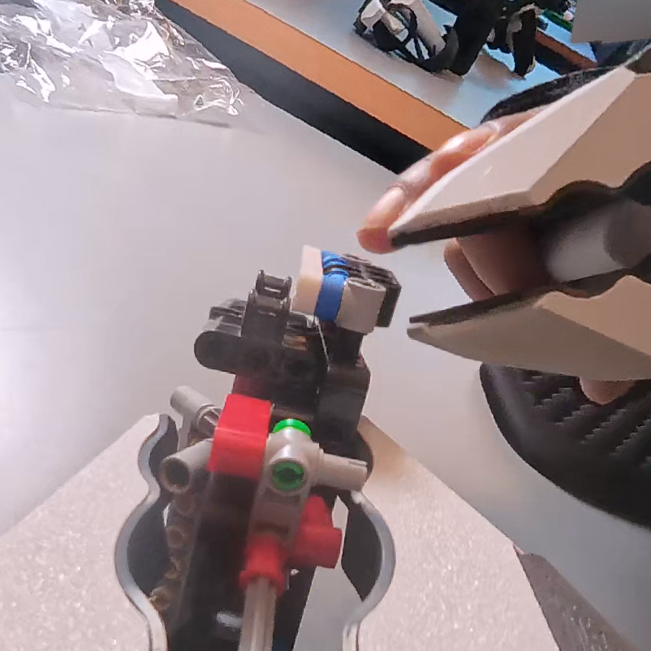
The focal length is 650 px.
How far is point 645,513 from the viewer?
0.379 m

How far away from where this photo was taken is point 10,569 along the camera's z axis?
80 mm

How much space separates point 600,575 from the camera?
1.042ft

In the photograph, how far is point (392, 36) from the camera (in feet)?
2.772

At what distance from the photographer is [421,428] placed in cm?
35.6

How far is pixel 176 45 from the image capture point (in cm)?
65.3

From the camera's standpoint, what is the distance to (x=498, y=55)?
148.5 centimetres

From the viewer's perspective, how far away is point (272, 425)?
11.3 cm
